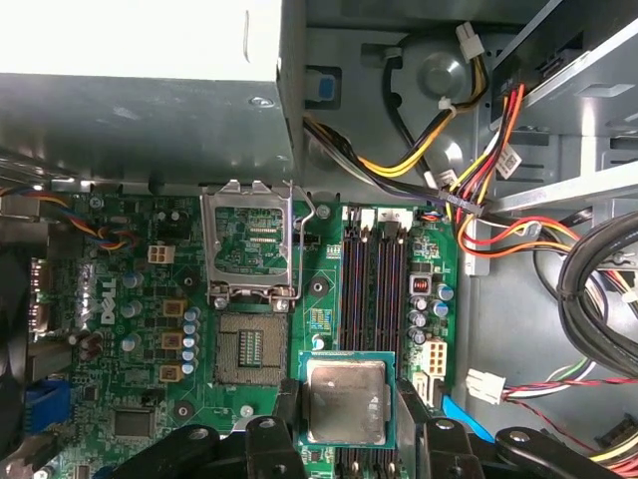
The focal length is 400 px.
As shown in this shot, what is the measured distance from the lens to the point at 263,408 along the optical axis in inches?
8.98

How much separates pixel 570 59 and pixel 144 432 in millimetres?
284

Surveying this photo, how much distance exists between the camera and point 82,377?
0.747 ft

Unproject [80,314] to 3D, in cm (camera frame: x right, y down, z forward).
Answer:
(-13.8, 4.0, 22.8)

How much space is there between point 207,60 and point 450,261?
0.18 metres

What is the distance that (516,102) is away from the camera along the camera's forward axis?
0.19 meters

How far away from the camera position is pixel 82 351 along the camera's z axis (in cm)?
21.7

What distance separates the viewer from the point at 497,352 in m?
0.24

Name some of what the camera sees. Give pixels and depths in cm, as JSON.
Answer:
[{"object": "green motherboard", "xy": [139, 299], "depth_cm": 22.9}, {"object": "empty cpu socket", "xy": [249, 349], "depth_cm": 22.6}]

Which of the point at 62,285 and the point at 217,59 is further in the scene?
the point at 62,285

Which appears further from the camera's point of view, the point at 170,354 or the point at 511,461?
the point at 170,354

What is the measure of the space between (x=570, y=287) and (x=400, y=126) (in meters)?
0.13

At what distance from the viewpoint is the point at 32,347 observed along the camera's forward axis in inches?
8.17

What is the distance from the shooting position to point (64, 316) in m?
0.23

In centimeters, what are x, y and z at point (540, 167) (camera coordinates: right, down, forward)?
(13.5, -4.8, 23.6)

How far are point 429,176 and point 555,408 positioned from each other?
0.17 metres

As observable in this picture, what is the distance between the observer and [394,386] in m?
0.15

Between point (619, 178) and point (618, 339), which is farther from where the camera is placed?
point (618, 339)
